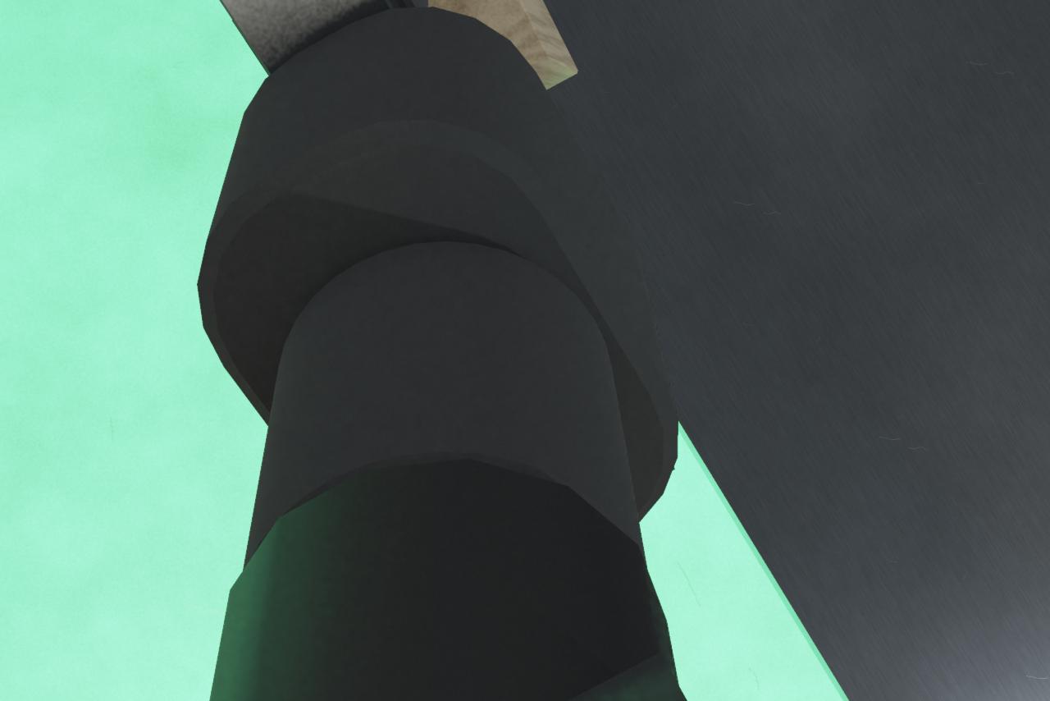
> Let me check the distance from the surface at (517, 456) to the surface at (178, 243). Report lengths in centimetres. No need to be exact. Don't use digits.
Forty-five centimetres.
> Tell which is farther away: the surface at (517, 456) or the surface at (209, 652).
The surface at (209, 652).
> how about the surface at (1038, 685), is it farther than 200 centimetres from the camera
No.
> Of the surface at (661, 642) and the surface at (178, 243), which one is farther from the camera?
The surface at (178, 243).
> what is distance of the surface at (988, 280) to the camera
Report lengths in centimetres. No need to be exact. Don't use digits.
One hundred forty-four centimetres.
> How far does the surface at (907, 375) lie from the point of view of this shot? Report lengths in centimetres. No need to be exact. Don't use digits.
One hundred forty-three centimetres.
